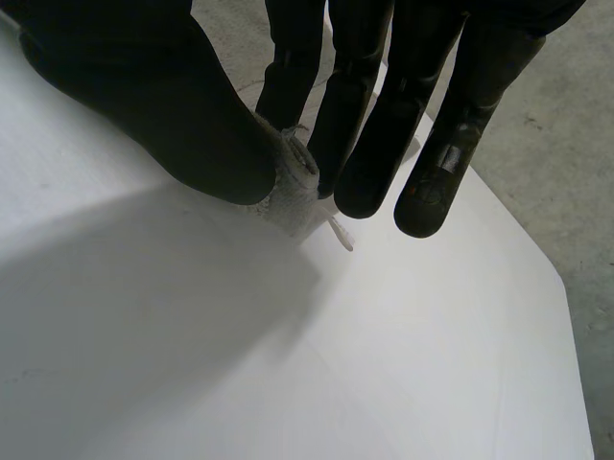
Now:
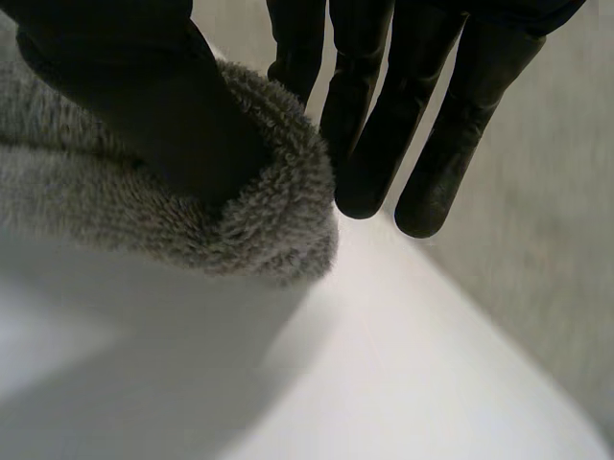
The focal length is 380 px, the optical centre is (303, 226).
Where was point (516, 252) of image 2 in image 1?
[517, 112]
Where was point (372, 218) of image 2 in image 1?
hidden
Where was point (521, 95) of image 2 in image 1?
out of view
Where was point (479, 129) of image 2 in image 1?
on the gripper
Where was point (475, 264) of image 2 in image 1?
hidden
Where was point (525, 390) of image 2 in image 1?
[498, 232]
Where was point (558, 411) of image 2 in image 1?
[527, 254]
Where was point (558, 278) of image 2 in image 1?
[554, 138]
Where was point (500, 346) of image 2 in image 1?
[485, 199]
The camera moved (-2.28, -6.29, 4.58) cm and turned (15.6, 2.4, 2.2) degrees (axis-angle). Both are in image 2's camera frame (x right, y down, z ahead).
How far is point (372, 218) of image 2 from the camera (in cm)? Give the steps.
Match in image 1: hidden, so can't triangulate
Estimated depth ~ 57.3 cm
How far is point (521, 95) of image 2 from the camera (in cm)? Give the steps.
Match in image 1: out of view, so can't triangulate
Estimated depth ~ 53.3 cm
